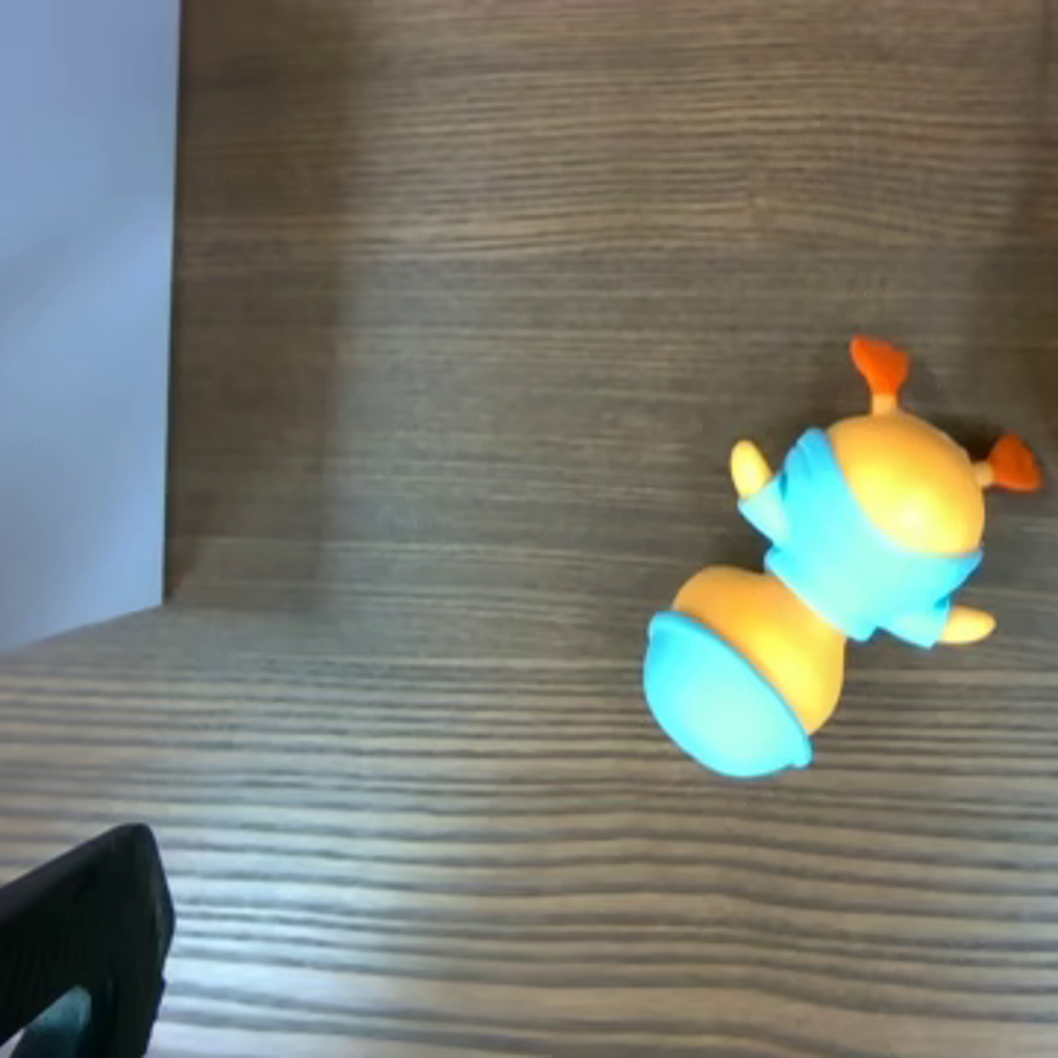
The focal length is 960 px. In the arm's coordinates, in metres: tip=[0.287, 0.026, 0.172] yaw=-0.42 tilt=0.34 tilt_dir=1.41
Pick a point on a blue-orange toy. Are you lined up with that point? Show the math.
Blue-orange toy: pixel (847, 574)
Going straight down, the gripper lands at: (700, 612)
Offset right in the image ≈ 0.035 m
Offset up in the image ≈ 0.010 m
Image right, in the arm's axes = (cos(yaw), sin(yaw)) = (cos(-0.42), sin(-0.42)) = (0.913, -0.408)
Image up, in the arm's axes = (-sin(yaw), cos(yaw)) = (0.408, 0.913)
Move = offset right × image right + offset up × image up = 0.035 × (0.913, -0.408) + 0.010 × (0.408, 0.913) = (0.036, -0.005) m
Goal = tip + move = (0.287, 0.026) + (0.036, -0.005) = (0.323, 0.021) m
Distance to move = √(0.036² + (-0.005)²) = 0.036 m
Lined up (within 0.02 m)? 0.036 ≥ 0.02, so no
